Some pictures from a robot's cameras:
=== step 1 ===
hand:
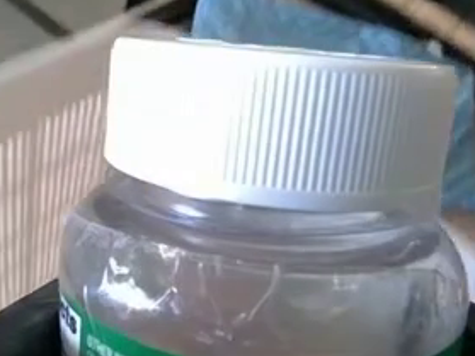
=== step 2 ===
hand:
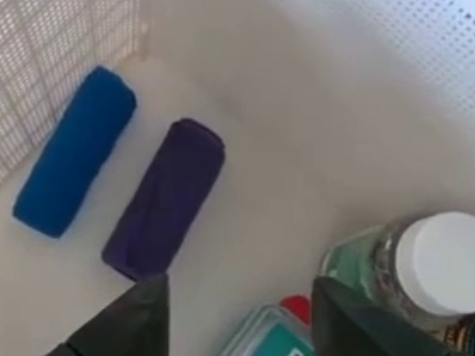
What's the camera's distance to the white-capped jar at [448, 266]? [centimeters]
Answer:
26.1
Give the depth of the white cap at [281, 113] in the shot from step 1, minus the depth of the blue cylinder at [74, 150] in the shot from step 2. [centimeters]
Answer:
-28.1
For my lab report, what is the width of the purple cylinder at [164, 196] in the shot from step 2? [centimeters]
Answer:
4.0
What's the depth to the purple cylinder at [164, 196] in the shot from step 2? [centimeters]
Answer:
34.2
